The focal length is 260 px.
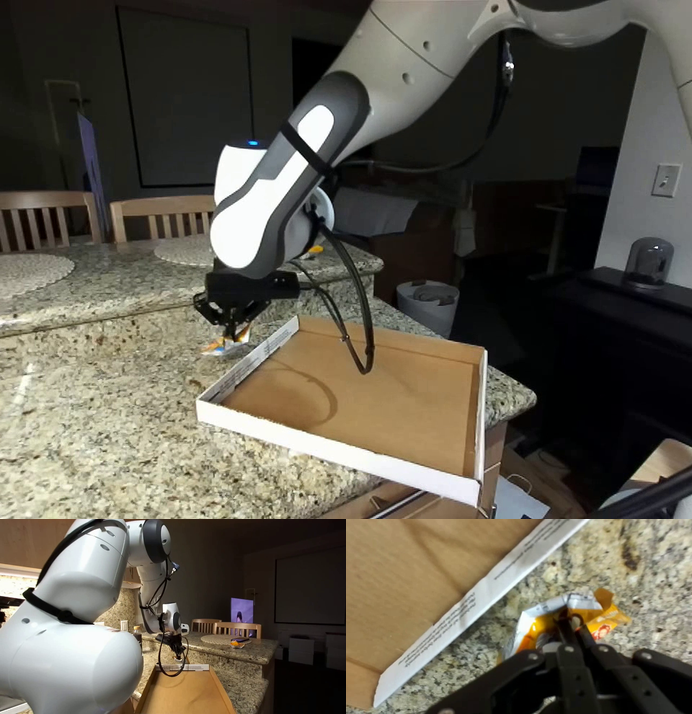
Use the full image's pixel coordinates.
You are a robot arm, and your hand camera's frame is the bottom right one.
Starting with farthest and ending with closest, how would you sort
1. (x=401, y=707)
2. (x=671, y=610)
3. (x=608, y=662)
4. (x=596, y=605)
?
(x=401, y=707), (x=671, y=610), (x=596, y=605), (x=608, y=662)

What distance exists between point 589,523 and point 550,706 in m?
0.147

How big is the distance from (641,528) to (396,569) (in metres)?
0.189

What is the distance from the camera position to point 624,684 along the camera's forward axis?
0.094m

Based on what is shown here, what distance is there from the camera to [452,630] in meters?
0.200

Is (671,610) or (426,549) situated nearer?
(426,549)

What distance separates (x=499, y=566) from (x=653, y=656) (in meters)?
0.125

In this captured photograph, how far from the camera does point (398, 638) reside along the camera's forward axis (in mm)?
238

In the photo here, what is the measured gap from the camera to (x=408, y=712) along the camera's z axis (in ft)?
1.007

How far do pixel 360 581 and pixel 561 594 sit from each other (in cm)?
16.0

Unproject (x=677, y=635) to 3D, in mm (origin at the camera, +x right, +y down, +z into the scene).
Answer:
(172, 21, 278)

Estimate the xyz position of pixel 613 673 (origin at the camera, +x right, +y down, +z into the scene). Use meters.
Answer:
(0.038, 0.023, 0.104)

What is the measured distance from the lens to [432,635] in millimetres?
223

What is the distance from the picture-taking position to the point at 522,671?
10.9 centimetres

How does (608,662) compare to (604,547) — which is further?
(604,547)

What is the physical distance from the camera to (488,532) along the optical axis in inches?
7.40

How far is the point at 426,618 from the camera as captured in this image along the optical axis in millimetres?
229
